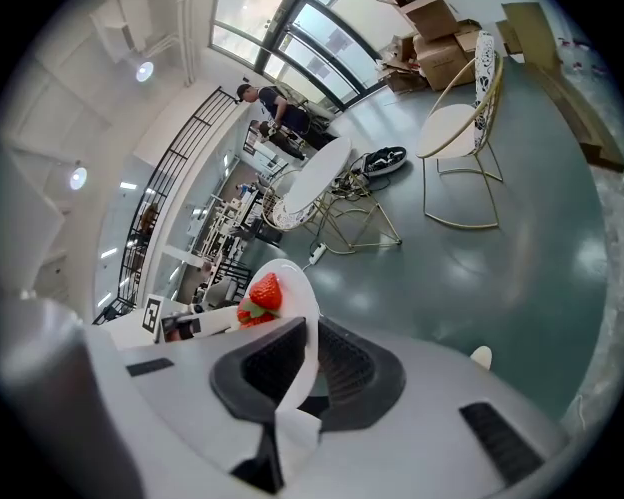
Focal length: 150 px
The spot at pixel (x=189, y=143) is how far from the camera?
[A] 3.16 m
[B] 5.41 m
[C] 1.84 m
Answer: [A] 3.16 m
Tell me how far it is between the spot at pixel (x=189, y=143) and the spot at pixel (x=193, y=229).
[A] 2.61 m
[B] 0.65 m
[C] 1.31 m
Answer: [A] 2.61 m
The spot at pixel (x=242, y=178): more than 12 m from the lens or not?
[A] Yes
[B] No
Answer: [B] No
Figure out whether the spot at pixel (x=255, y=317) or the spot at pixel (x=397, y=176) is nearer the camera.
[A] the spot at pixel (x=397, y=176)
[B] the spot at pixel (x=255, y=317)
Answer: [B] the spot at pixel (x=255, y=317)
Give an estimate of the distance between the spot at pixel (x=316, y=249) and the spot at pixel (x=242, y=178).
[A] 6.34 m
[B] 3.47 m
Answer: [A] 6.34 m
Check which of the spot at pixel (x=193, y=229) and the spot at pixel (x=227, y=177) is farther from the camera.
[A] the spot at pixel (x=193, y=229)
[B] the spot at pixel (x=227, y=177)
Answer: [B] the spot at pixel (x=227, y=177)
